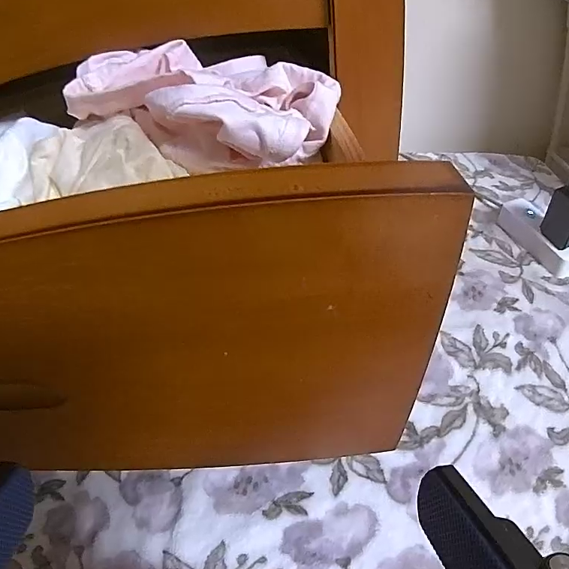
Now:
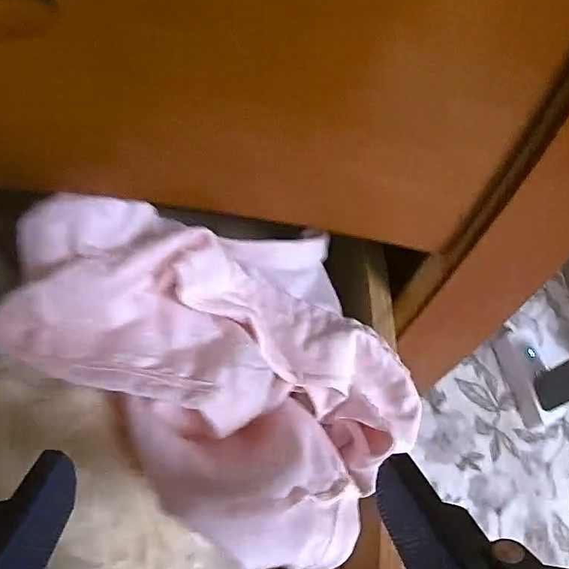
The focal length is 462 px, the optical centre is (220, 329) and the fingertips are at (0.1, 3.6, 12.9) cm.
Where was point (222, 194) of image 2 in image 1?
[179, 30]
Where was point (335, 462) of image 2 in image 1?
[275, 103]
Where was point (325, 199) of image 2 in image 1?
[235, 14]
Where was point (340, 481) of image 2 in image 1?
[283, 108]
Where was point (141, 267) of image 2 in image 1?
[147, 58]
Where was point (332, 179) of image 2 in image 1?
[236, 2]
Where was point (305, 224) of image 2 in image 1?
[231, 32]
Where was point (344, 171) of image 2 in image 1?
out of view
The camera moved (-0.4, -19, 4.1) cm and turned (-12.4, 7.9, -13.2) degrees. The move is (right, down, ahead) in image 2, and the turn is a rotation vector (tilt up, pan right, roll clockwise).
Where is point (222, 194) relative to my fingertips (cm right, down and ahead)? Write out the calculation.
Match in image 1: (179, 30)
Lens distortion: too large to triangulate
Depth by eye: about 15.2 cm
Right of the camera: about 0.1 cm
Down from the camera: about -4.6 cm
Offset = (right, down, depth) - fingertips = (0.1, -4.6, 15.2) - (0.1, 3.6, 12.9) = (0.0, -8.2, 2.3) cm
Would the fingertips close on that exact spot? no
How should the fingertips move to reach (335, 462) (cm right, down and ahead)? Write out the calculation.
Match in image 1: (275, 103)
Lens distortion: too large to triangulate
Depth by eye: about 14.6 cm
Right of the camera: about 3.8 cm
Down from the camera: about 4.5 cm
Offset = (right, down, depth) - fingertips = (3.8, 4.5, 14.6) - (0.1, 3.6, 12.9) = (3.7, 0.9, 1.7) cm
Would the fingertips close on that exact spot? maybe
